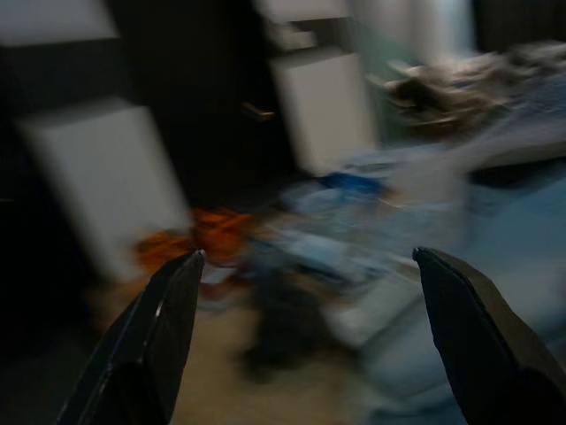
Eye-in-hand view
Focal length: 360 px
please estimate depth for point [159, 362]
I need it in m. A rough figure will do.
Close to 0.07 meters.
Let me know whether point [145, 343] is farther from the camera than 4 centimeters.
Yes
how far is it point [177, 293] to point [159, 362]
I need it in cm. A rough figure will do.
Around 2 centimeters, point to point.
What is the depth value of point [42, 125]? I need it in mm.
872 millimeters from the camera.
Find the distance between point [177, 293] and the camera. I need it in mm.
I'd estimate 87 millimeters.
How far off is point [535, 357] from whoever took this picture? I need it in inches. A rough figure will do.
It's roughly 3 inches from the lens.
